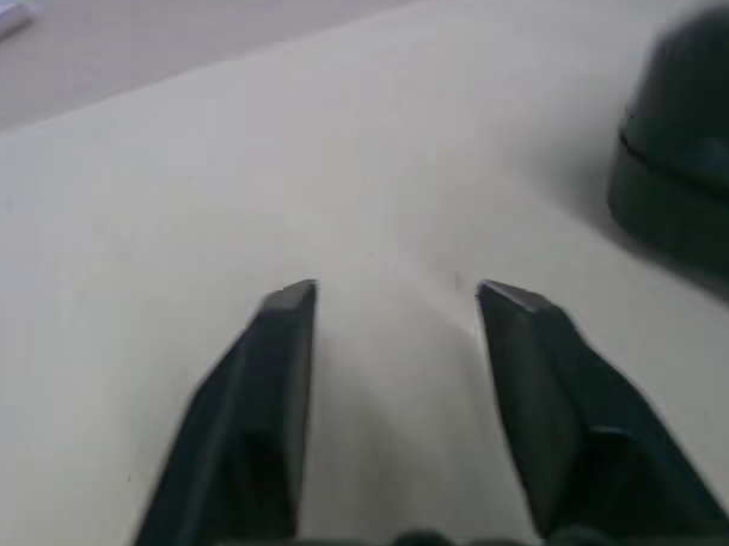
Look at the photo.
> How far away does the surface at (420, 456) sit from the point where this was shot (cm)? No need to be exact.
10
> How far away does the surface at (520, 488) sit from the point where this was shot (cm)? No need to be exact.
9
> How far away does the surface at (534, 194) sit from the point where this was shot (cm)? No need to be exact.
17
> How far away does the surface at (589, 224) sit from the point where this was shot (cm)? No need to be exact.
16
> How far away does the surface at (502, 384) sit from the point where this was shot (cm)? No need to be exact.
10
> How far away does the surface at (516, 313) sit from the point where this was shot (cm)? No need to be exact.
9
